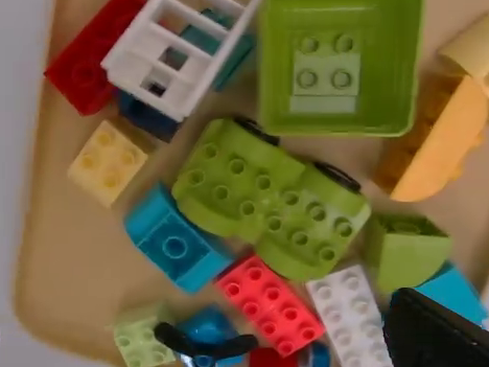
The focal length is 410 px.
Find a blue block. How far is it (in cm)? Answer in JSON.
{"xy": [452, 297], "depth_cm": 20.6}
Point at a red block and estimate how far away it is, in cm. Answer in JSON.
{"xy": [89, 52], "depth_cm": 20.9}
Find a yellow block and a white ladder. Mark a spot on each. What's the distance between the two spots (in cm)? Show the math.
Yellow block: pixel (110, 163), depth ≈ 21.9 cm
White ladder: pixel (193, 21), depth ≈ 17.6 cm
Difference across the image ≈ 7.5 cm
Depth difference = 21.9 - 17.6 = 4.3 cm
Straight-line distance = √(difference across the image² + depth difference²) = √(7.5² + 4.3²) = 8.6 cm
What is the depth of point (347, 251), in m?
0.232
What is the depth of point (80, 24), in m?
0.226
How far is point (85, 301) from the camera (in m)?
0.266
